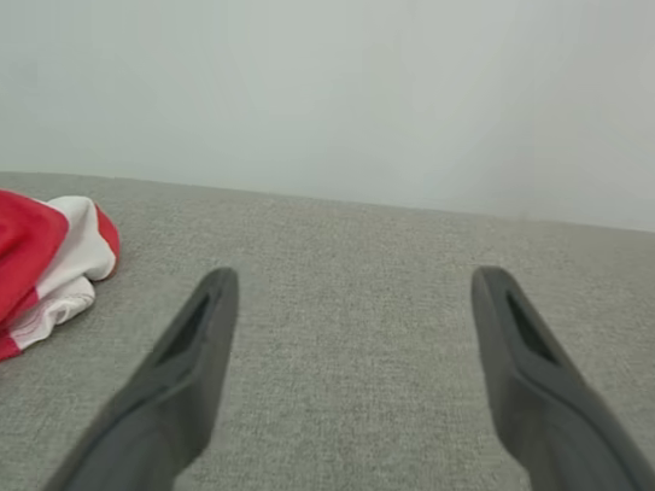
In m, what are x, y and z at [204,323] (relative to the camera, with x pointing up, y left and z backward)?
(-0.012, 0.019, -0.090)

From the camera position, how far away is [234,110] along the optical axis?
496 mm

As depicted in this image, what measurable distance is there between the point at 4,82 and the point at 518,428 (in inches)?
20.93

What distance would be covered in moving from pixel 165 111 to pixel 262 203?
0.635ft

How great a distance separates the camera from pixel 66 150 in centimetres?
51.1

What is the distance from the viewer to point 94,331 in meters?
0.218

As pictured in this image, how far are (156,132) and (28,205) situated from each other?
0.291 metres

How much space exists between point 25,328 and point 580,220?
1.567 feet

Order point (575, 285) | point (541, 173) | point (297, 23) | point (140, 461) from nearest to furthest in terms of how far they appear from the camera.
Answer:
point (140, 461) < point (575, 285) < point (297, 23) < point (541, 173)

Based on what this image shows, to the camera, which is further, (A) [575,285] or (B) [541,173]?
(B) [541,173]

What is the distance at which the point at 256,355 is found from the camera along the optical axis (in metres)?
0.213

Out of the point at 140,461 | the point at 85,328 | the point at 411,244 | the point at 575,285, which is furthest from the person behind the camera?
the point at 411,244

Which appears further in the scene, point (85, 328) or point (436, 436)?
point (85, 328)

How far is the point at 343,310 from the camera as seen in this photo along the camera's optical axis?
24.2cm

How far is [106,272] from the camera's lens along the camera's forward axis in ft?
0.807

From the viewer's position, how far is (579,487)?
0.062 m

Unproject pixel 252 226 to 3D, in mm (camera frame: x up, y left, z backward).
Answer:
(10, 40, -309)

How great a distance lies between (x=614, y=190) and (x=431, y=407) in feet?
1.356

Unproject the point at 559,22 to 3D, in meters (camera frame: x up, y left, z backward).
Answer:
(0.181, -0.187, -0.464)

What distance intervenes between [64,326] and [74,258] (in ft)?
0.098

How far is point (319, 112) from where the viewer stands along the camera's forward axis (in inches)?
19.52

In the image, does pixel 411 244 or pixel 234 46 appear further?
pixel 234 46

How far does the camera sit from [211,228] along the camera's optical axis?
30.1 cm
